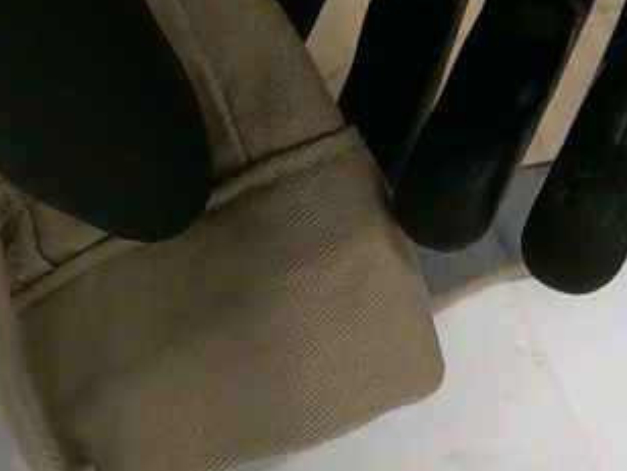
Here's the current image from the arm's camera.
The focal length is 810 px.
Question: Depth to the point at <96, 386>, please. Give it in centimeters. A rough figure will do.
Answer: Roughly 13 cm.

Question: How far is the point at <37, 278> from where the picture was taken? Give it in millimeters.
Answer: Roughly 130 mm.

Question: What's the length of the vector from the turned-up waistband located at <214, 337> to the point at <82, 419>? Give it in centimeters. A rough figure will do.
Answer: Roughly 3 cm.

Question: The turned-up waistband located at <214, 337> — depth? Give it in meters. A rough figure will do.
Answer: Roughly 0.12 m.

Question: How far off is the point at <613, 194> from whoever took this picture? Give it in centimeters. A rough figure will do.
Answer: Roughly 11 cm.

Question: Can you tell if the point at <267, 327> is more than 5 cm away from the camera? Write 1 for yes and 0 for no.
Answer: 1

